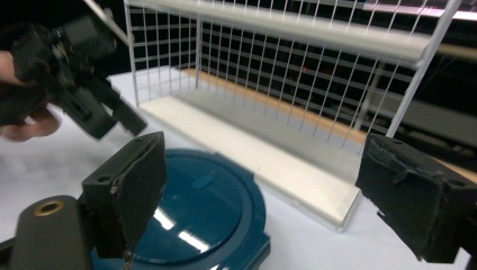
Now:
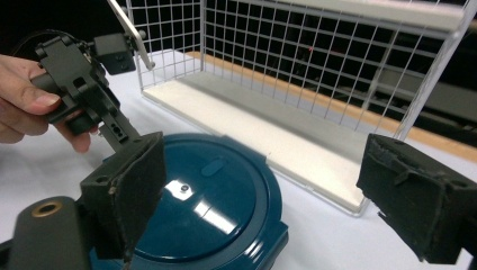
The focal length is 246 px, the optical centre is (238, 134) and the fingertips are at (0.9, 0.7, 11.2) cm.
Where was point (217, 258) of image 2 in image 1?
[200, 264]
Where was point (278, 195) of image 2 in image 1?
[263, 208]
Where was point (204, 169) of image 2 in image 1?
[194, 182]
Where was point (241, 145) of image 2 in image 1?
[230, 161]
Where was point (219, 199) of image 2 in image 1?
[207, 210]
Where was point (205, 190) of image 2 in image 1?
[194, 202]
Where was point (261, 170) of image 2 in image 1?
[248, 184]
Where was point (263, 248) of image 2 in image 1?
[246, 256]
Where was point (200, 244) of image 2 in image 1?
[186, 250]
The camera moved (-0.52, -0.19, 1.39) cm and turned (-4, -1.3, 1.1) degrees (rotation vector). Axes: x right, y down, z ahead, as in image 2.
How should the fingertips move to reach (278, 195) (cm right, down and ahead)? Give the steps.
In image 1: (263, 208)
Lens distortion: small
Corrected for the turn = (263, 208) rotated by (4, 1.3, -1.1) degrees = (269, 189)
Disparity in x = 269 - 278 = -9 px, too small to triangulate
Depth ~ 19.4 cm
Right of the camera = (x - centre x) * depth / focal length = (278 - 238) * 19.4 / 246 = 3.2 cm
Down from the camera = (y - centre y) * depth / focal length = (195 - 134) * 19.4 / 246 = 4.8 cm
Offset = (right, down, depth) - fingertips = (3.2, 4.8, 19.4) - (0.9, 0.7, 11.2) = (2.3, 4.1, 8.2) cm
Is that point where the fingertips would close? no
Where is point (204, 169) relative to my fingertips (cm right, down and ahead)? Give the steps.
In image 1: (194, 182)
Lens distortion: small
Corrected for the turn = (194, 182) rotated by (4, 1.3, -1.1) degrees = (201, 165)
Disparity in y = 165 - 169 = -4 px, too small to triangulate
Depth ~ 20.6 cm
Right of the camera = (x - centre x) * depth / focal length = (204 - 238) * 20.6 / 246 = -2.8 cm
Down from the camera = (y - centre y) * depth / focal length = (169 - 134) * 20.6 / 246 = 2.9 cm
Offset = (right, down, depth) - fingertips = (-2.8, 2.9, 20.6) - (0.9, 0.7, 11.2) = (-3.7, 2.2, 9.4) cm
Is that point where the fingertips would close? no
